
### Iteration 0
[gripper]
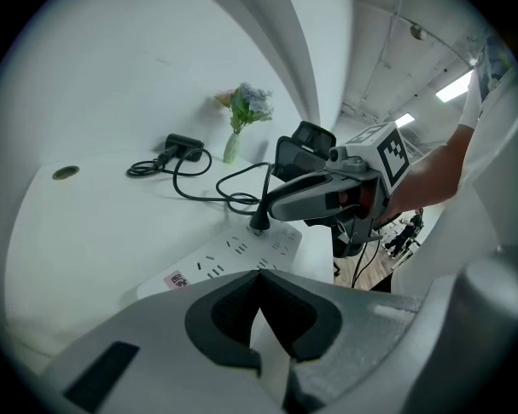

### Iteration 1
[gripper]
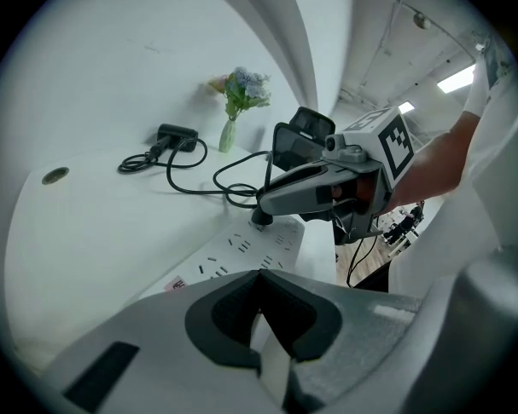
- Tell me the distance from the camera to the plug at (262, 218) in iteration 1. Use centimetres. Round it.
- 16 centimeters.
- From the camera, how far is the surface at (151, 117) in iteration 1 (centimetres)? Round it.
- 28 centimeters.
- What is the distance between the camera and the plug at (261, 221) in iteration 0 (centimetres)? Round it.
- 17 centimeters.
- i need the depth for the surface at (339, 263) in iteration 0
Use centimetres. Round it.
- 153 centimeters.
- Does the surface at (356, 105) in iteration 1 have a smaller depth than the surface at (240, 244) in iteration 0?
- No.
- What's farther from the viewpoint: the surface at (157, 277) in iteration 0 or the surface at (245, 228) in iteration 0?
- The surface at (245, 228) in iteration 0.
